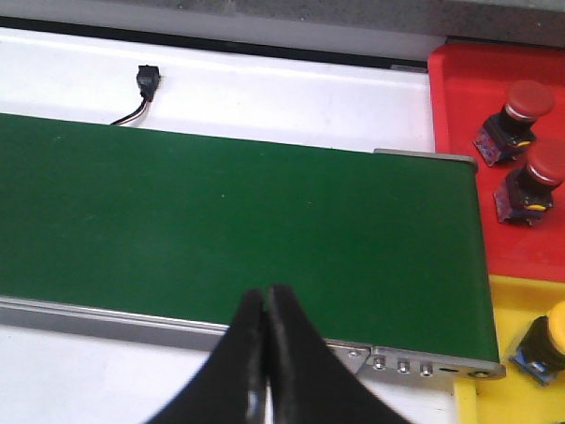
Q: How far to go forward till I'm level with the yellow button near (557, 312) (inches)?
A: 5.8
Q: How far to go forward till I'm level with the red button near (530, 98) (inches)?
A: 11.1
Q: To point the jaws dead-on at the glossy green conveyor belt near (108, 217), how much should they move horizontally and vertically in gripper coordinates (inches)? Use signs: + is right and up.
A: -4.5, -2.2
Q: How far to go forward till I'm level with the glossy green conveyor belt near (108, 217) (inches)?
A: 7.9
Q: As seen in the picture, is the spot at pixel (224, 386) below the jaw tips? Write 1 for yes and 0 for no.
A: 1
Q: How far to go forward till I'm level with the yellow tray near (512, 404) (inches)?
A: 6.2
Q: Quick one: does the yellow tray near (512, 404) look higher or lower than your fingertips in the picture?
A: lower
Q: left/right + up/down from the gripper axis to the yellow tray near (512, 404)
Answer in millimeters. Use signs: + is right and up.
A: 170, -178
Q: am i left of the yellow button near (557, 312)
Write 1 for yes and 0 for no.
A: 1
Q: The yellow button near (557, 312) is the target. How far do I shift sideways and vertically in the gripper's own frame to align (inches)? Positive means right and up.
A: 7.0, -3.8
